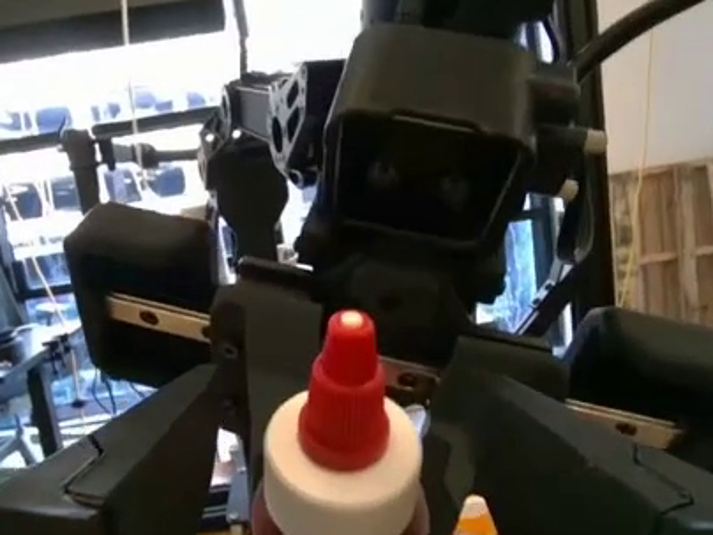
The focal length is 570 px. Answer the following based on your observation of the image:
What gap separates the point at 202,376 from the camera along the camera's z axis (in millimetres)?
96

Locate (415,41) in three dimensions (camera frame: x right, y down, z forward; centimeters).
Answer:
(1.4, -5.6, 14.8)

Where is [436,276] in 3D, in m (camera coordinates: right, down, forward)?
(0.022, 0.003, 0.166)

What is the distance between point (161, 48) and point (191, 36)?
7.05 inches

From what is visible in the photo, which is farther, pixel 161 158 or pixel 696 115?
pixel 696 115

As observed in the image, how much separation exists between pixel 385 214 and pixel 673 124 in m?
3.67

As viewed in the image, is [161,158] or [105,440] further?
[161,158]

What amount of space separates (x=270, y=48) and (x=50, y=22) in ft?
3.97

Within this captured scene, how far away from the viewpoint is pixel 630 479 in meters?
0.07

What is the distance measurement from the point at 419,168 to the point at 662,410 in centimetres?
9.0

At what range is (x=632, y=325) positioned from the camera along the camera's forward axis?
15.6 cm

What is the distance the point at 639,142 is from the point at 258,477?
3.63 meters

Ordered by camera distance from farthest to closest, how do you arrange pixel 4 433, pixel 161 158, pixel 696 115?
pixel 696 115, pixel 4 433, pixel 161 158

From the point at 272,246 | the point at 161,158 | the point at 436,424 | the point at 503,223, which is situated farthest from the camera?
the point at 161,158

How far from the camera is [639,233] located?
134.72 inches

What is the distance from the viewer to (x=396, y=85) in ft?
0.46

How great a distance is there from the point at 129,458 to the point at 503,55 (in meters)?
0.13

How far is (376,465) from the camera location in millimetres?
91

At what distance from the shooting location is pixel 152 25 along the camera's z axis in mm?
3058

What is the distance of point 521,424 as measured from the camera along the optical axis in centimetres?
8.5

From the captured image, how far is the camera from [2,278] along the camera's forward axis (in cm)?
288.7

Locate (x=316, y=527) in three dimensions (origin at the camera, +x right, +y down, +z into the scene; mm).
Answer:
(-6, 41, 89)

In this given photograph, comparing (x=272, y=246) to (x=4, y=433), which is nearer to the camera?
(x=272, y=246)
